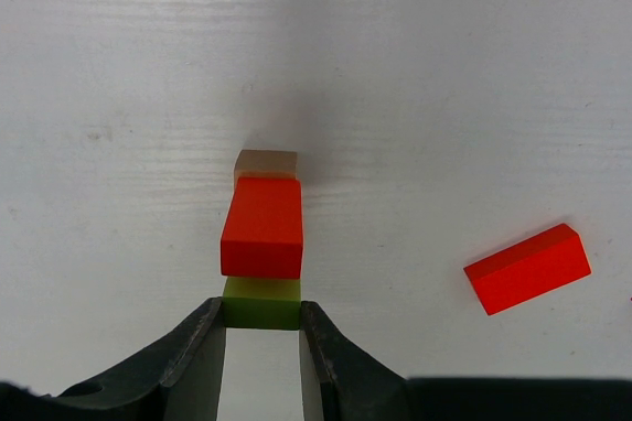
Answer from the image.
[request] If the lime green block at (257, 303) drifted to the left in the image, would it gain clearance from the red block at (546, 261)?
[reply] Yes.
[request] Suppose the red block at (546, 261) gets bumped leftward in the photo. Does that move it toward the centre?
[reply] Yes.
